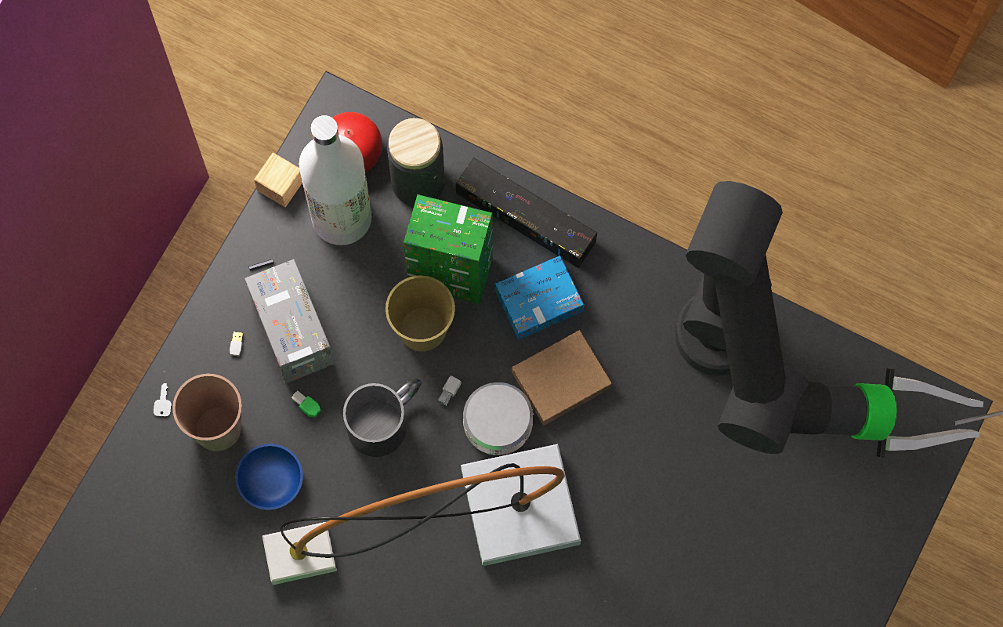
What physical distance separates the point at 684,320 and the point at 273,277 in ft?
1.645

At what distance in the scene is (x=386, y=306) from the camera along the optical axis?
266.7cm

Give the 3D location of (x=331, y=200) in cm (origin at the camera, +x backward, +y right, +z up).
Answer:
(-262.3, -20.1, 13.4)

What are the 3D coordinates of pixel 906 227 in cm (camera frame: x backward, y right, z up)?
(-361.3, 66.1, 14.0)

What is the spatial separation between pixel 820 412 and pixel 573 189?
3.855 ft

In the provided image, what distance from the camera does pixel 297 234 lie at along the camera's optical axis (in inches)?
109.63

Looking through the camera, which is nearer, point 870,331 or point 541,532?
point 541,532

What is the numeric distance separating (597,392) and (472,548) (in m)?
0.244

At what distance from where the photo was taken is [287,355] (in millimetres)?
2658

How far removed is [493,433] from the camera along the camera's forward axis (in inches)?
105.28

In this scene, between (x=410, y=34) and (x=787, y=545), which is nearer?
(x=787, y=545)

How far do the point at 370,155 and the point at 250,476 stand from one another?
42.5 cm

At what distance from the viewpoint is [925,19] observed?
3703mm

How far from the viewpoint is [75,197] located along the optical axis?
3.084 metres

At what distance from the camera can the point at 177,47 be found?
3702 mm

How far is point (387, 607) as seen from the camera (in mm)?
2647

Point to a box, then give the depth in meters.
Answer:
(450,246), 2.601 meters

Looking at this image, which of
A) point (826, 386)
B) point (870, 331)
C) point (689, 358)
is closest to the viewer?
point (826, 386)
